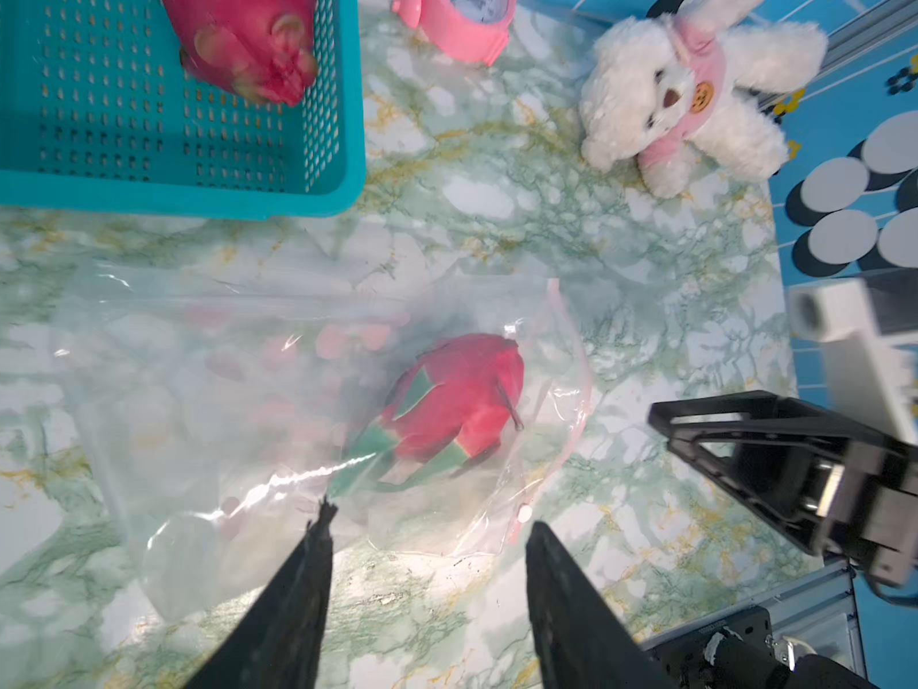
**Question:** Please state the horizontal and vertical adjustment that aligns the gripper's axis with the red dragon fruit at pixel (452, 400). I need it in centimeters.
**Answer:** Right: 2.3 cm, down: 8.9 cm

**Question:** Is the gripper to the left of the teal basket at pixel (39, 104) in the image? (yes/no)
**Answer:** No

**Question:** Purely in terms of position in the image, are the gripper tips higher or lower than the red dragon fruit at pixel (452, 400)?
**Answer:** Lower

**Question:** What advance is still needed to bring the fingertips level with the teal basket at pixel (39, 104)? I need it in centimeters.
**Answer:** 26.3 cm

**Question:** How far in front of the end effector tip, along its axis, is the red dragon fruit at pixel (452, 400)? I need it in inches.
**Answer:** 6.7 in

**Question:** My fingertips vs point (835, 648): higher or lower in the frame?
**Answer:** Higher

